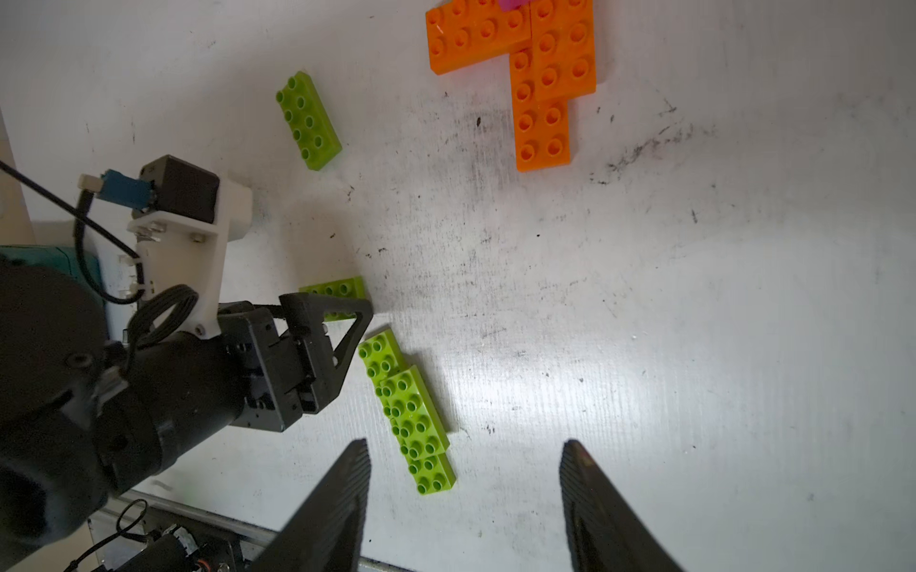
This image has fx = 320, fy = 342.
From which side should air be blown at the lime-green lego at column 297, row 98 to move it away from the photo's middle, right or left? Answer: right
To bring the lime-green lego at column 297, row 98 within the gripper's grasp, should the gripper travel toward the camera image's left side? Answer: yes
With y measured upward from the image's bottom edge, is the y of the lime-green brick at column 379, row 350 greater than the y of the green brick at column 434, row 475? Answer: yes
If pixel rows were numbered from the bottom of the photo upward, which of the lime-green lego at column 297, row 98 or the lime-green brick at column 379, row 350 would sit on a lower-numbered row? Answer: the lime-green brick
